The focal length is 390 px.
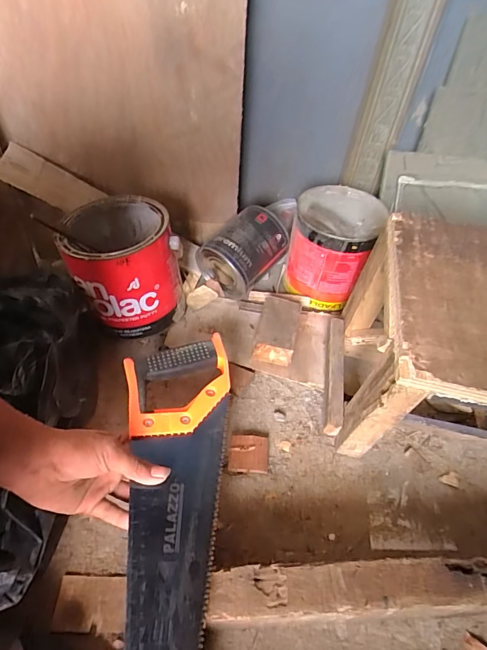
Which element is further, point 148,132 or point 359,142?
point 359,142

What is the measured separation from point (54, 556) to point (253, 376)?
0.316 metres

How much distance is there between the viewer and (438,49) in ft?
2.045

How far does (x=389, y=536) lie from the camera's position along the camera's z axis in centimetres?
44.4

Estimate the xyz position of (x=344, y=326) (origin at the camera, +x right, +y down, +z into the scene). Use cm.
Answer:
(14.7, 0.2, 57.7)

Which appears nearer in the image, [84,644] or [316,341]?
[84,644]

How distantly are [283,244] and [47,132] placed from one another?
1.342 feet

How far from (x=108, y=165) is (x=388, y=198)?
0.480 metres

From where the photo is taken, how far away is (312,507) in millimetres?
461

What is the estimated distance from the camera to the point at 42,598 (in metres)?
0.374

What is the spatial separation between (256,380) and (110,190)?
0.397 meters

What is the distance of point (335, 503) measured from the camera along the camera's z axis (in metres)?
0.466

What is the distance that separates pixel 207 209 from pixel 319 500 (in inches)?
19.46

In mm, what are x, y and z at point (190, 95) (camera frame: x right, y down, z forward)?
(-81, -348, 598)

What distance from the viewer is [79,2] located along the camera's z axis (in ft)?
1.753

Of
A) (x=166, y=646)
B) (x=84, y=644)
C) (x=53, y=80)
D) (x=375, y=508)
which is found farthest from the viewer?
(x=53, y=80)

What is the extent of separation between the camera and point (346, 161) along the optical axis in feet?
2.508

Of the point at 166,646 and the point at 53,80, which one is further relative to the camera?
the point at 53,80

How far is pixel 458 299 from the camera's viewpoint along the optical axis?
38.9 cm

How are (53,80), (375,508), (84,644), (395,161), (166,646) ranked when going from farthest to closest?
(395,161)
(53,80)
(375,508)
(84,644)
(166,646)

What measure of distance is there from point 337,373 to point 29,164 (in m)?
0.561

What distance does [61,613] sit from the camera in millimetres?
368

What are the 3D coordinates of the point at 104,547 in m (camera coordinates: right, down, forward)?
(-0.145, 0.232, 0.412)
